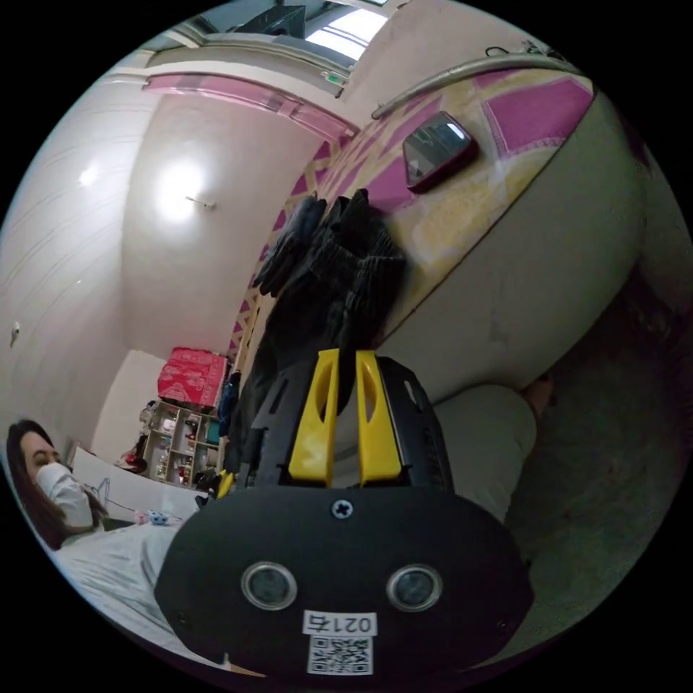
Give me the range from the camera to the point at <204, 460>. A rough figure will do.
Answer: It's roughly 92 inches from the lens.
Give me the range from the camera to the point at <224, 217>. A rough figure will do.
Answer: It's roughly 62 inches from the lens.
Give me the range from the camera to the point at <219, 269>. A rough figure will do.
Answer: It's roughly 78 inches from the lens.
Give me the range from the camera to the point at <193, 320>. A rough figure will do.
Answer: It's roughly 95 inches from the lens.
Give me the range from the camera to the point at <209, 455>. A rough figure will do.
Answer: It's roughly 94 inches from the lens.
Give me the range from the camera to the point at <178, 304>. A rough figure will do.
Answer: It's roughly 85 inches from the lens.
